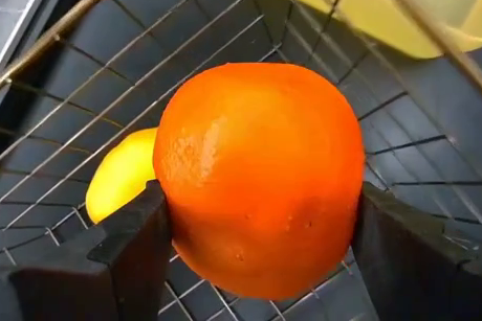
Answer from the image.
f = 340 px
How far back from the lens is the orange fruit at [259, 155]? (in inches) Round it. 3 inches
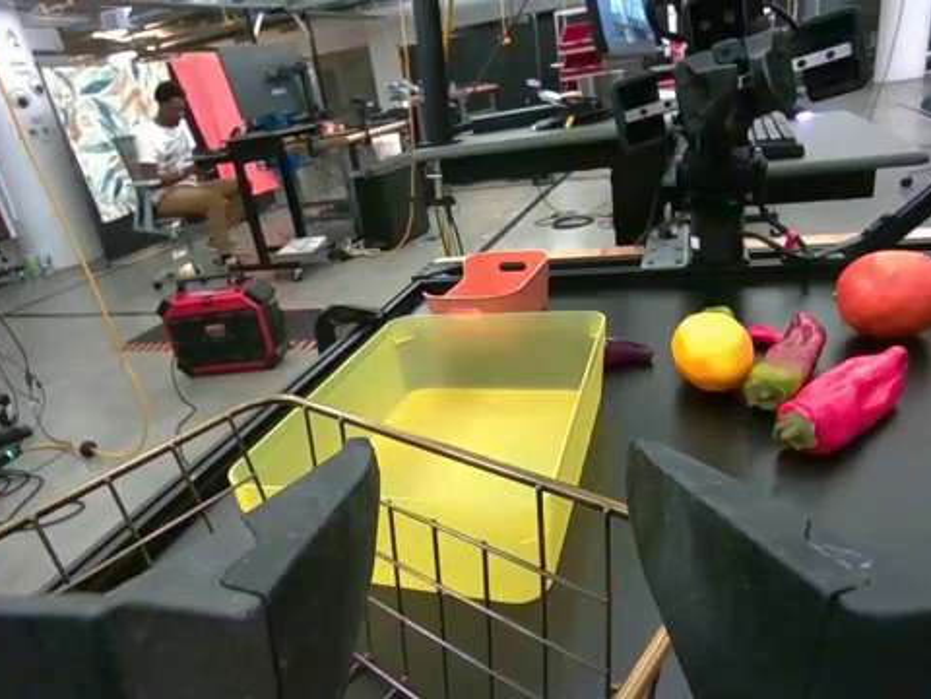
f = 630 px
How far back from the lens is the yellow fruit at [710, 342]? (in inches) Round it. 18 inches
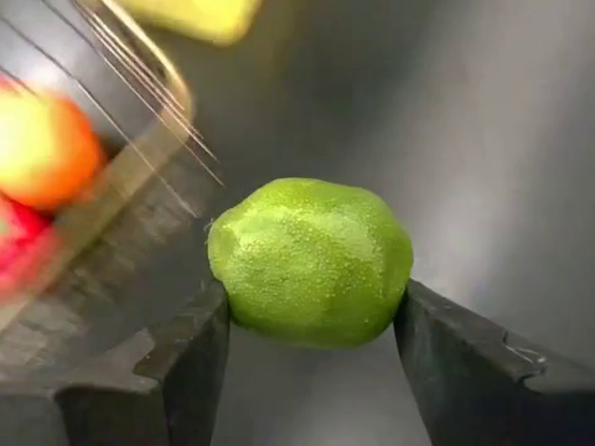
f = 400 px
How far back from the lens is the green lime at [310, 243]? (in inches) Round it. 4 inches
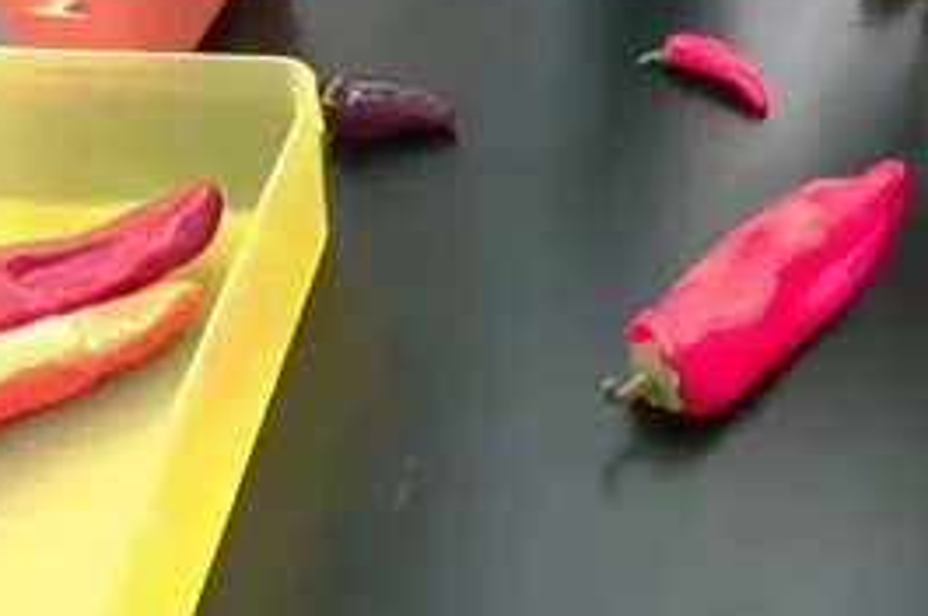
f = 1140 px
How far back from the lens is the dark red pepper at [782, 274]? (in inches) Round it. 15 inches
